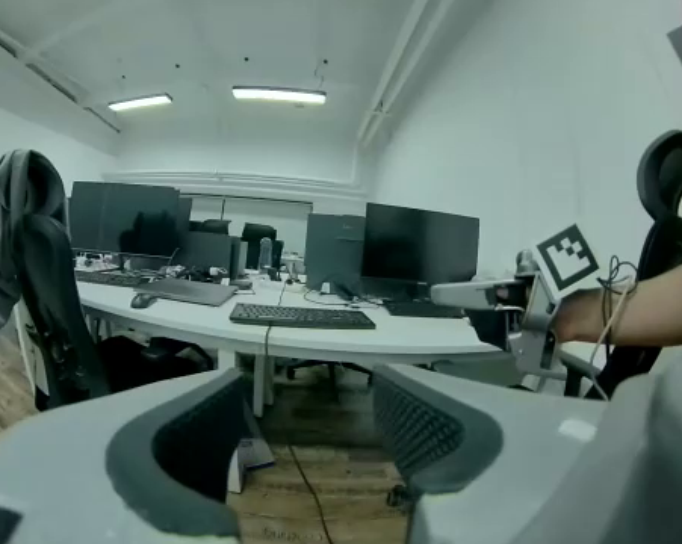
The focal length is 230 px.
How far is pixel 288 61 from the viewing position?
7.528ft

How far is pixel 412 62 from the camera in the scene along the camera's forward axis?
1888 millimetres

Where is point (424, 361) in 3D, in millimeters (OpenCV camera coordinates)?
(241, 257, 627)

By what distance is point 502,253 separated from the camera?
128.6cm

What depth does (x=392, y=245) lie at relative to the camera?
1075 mm

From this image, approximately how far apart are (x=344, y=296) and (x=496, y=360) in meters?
0.66

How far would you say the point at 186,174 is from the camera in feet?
10.58

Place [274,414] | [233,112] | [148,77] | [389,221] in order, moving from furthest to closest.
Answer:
[233,112] → [148,77] → [274,414] → [389,221]

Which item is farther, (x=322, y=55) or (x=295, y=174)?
(x=295, y=174)

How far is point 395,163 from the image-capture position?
9.958 ft

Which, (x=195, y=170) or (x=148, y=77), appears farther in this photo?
(x=195, y=170)

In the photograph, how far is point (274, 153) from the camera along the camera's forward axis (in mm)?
3438

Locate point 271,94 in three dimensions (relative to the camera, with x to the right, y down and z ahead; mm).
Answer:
(-805, -2202, 2267)

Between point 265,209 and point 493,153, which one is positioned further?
point 265,209

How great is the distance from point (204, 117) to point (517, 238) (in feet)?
15.16

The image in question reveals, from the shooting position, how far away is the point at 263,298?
92.2cm

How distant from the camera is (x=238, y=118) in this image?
3.17m

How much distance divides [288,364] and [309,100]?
3.00 m

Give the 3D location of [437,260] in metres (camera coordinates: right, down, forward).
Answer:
(0.483, -0.053, 1.111)

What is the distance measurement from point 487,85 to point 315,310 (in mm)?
2042

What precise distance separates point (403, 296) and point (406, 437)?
1.18m

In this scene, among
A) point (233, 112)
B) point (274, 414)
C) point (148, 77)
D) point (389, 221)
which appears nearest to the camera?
point (389, 221)

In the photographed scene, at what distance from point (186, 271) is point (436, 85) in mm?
2917
